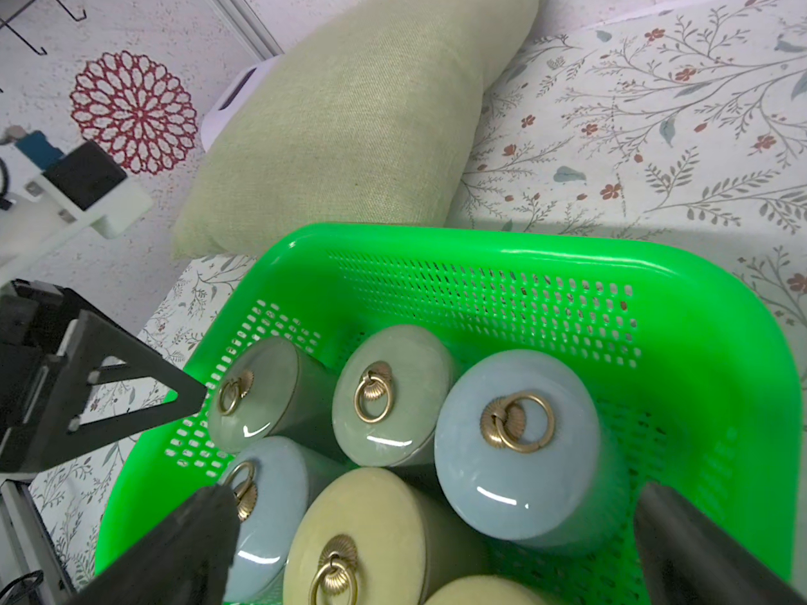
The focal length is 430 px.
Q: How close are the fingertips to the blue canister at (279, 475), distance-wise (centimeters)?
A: 18.9 cm
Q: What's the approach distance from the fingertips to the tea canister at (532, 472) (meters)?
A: 0.063 m
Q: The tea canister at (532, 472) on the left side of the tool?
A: no
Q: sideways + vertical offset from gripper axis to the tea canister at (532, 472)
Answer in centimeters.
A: 3.9 cm to the right, 6.4 cm down
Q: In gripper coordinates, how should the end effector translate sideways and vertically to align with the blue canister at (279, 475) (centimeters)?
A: 9.1 cm to the left, 12.3 cm down
